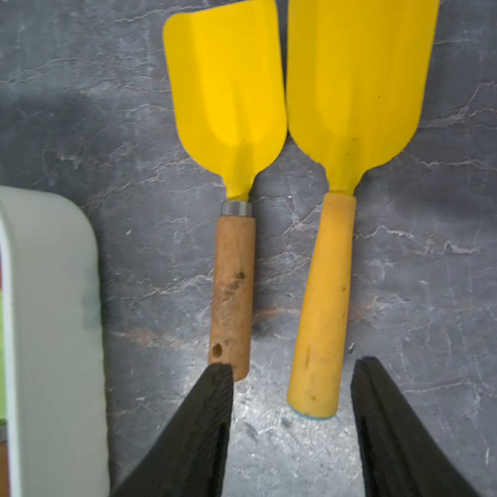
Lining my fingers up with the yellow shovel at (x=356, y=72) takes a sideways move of 30 millimetres right.
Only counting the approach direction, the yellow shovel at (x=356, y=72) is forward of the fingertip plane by 108 millimetres.
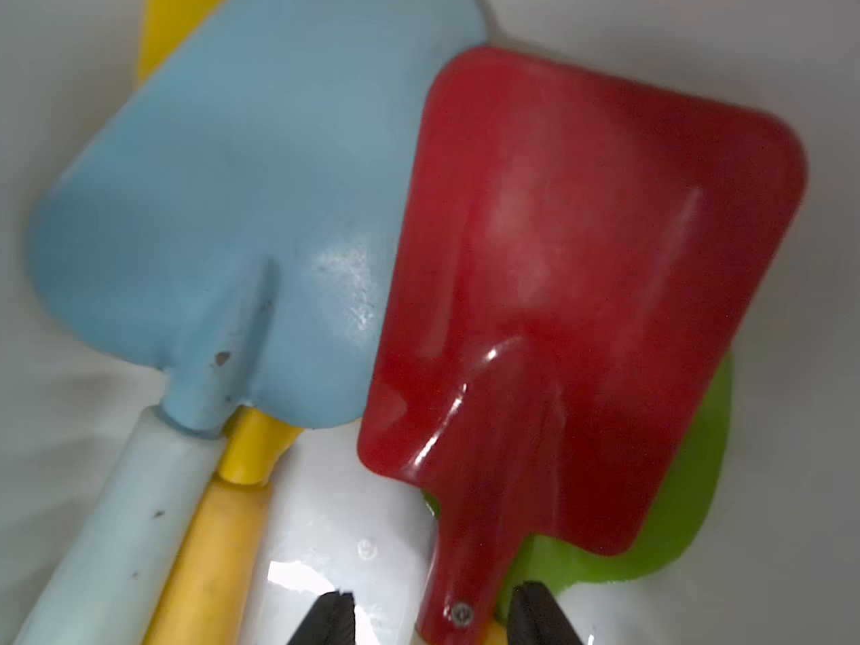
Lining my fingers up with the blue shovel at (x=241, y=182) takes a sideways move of 40 millimetres left.
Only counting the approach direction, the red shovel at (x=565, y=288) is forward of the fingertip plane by 32 millimetres.
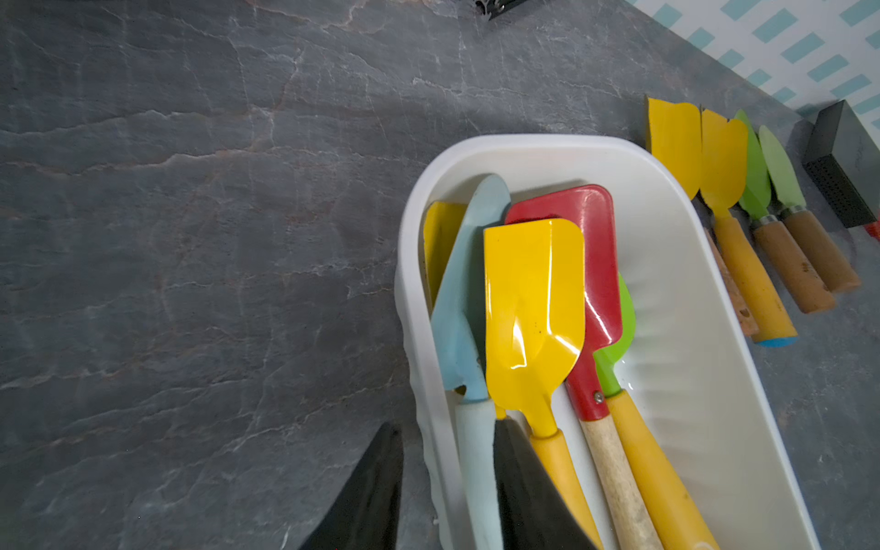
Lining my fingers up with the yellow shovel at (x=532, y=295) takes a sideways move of 42 millimetres right.
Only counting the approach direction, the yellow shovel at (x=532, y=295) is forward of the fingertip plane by 58 millimetres.
